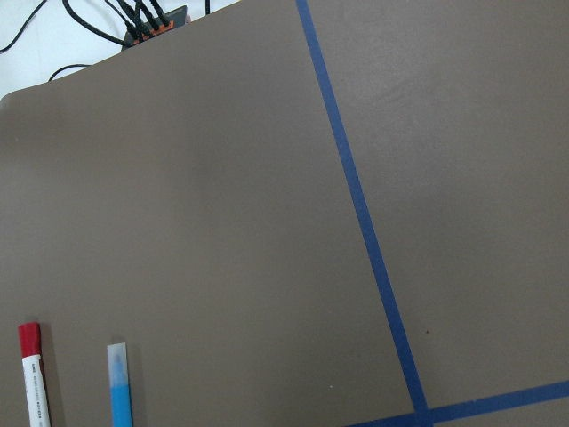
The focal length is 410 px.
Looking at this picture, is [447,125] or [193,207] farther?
[193,207]

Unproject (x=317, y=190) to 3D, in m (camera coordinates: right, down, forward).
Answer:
(0.029, -0.018, 0.353)

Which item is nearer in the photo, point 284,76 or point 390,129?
point 390,129

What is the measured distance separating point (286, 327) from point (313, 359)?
3.3 centimetres

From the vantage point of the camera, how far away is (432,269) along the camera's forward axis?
1.044 feet

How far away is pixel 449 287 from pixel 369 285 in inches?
2.35

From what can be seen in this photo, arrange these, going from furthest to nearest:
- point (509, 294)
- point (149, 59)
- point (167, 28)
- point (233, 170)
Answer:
point (167, 28) → point (149, 59) → point (233, 170) → point (509, 294)

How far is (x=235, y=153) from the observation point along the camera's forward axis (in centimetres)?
38.1

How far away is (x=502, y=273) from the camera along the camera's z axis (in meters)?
0.305

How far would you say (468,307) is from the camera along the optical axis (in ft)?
1.005

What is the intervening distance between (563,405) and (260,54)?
0.374 meters

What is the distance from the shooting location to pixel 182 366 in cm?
35.5

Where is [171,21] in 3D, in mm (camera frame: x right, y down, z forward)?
(-145, -242, 522)

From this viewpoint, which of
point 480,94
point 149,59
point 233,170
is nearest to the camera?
point 480,94

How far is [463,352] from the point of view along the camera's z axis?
0.989 ft

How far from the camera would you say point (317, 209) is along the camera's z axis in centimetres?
35.0

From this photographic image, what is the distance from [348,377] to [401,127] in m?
0.207

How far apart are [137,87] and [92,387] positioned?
293 mm

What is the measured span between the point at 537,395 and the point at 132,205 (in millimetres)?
368

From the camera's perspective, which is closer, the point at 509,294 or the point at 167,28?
the point at 509,294

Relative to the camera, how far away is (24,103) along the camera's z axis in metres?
0.455

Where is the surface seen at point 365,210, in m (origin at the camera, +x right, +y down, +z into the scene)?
(0.067, -0.001, 0.340)

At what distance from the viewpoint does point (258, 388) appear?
33.5 cm
